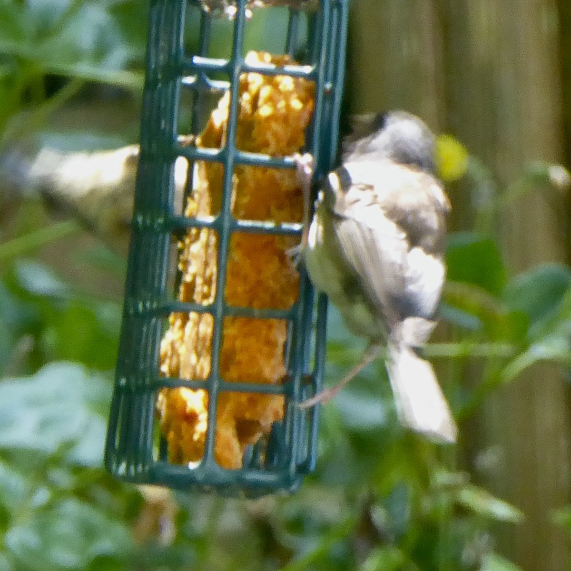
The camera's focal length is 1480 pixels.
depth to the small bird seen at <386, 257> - 17 inches
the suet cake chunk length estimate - 5 inches
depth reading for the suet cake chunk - 17 inches
